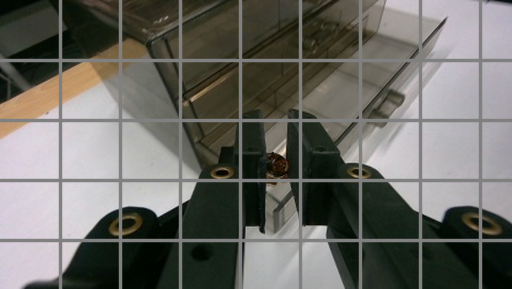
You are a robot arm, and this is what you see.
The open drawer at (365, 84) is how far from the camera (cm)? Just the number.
22.8
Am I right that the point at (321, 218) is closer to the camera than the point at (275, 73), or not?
yes
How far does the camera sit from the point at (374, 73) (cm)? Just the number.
23.5
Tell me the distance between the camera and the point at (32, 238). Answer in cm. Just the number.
17.0
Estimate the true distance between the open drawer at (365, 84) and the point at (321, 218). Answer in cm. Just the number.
19.0
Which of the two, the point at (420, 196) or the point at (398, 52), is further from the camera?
point at (398, 52)
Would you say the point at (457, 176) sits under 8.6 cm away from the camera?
no
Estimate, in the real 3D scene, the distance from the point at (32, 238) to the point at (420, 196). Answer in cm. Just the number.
24.6
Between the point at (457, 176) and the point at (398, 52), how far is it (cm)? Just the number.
13.7
